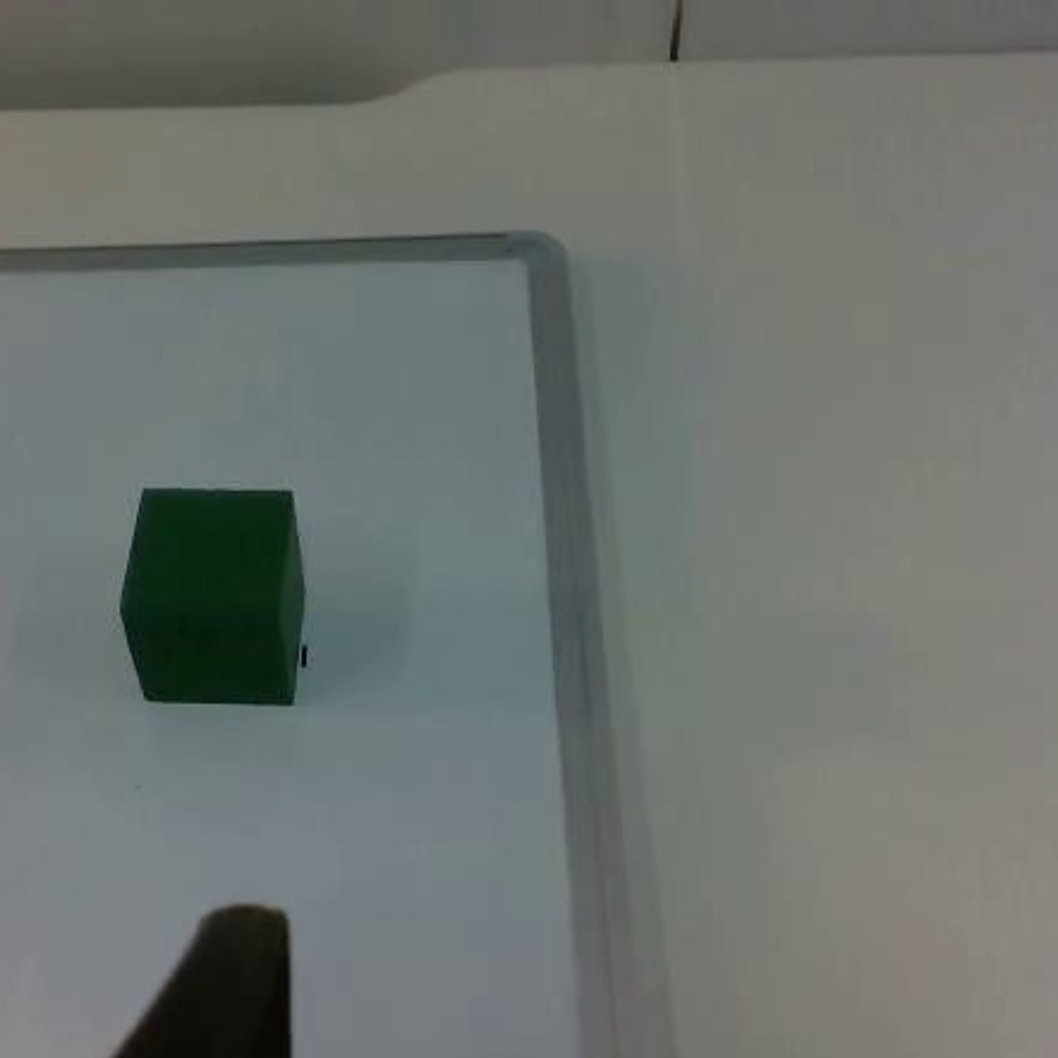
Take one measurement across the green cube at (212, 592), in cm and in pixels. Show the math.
Physical size ≈ 6.8 cm
Edges: (210, 701), (215, 488)
Size in pixels = √((215 - 210)² + (701 - 488)²) = 213 px
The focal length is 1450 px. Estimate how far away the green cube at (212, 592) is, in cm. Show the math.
Depth = focal length · physical size / size in pixels = 1450 · 6.8 / 213 = 46.3 cm
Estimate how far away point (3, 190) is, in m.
0.67
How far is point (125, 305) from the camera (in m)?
0.60
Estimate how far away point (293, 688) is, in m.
0.47
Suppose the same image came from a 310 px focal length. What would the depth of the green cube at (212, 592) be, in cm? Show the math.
Depth = focal length · physical size / size in pixels = 310 · 6.8 / 213 = 9.9 cm
